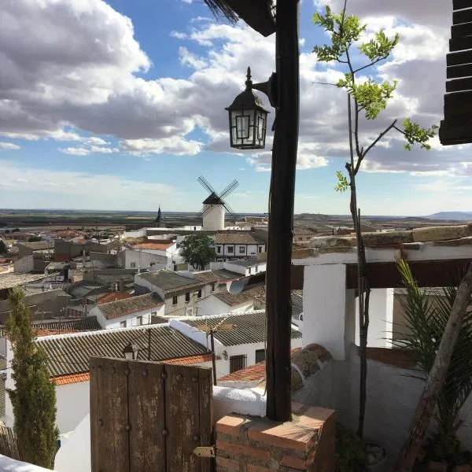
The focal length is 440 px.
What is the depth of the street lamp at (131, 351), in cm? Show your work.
Endpoints: (130, 341), (130, 360)
Actual span: about 21.2 cm
Span in pixels = 360 - 341 = 19 px
Depth = focal length * actual span / span in pixels = 440 * 21.2 / 19 = 490.9 cm
